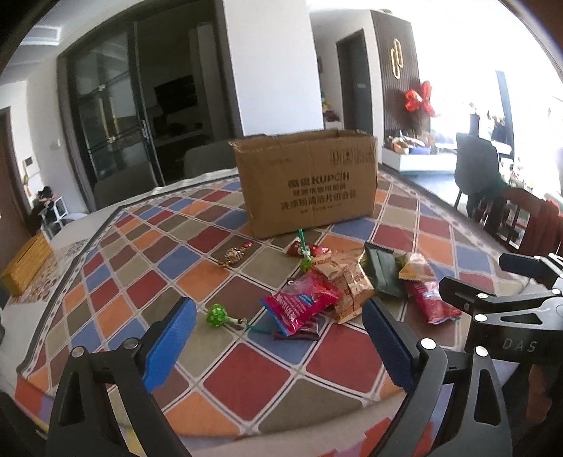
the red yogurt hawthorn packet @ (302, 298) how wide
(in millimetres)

43 mm

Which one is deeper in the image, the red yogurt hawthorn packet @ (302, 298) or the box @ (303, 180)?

The box

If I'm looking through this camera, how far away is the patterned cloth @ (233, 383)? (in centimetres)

17.5 cm

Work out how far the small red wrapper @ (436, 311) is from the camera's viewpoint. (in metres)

0.181 m

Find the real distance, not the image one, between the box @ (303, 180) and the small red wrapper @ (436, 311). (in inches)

10.1 in

